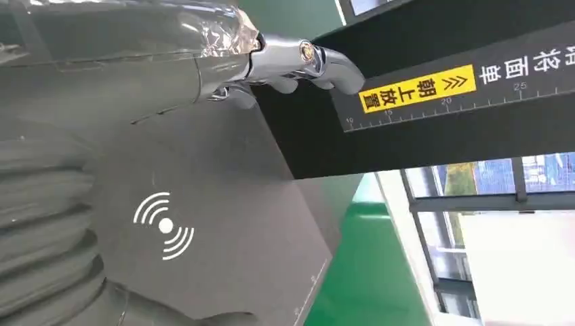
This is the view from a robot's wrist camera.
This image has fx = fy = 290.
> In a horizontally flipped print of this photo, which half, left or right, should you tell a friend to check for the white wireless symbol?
right
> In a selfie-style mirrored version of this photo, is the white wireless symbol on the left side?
no
